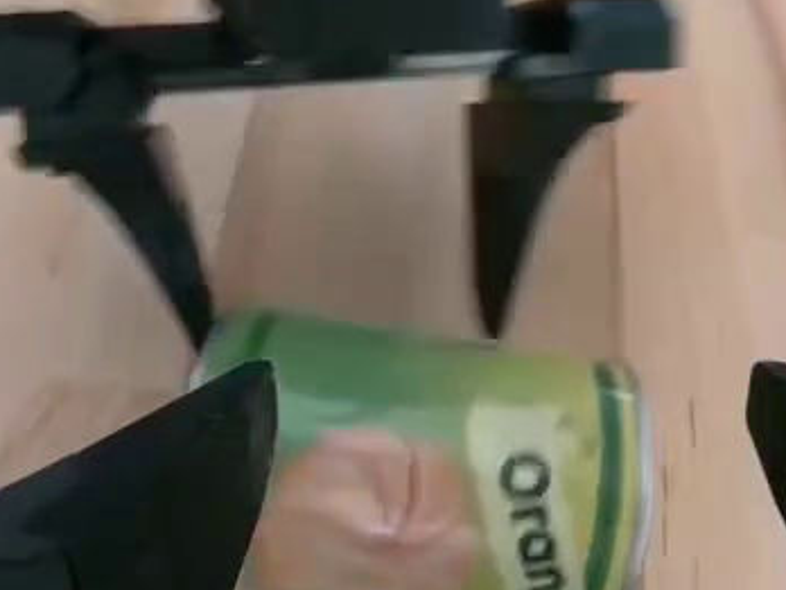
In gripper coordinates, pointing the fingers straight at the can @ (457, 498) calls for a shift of 0.4 in to the left and 1.8 in down.
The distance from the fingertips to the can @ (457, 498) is 2.2 in.
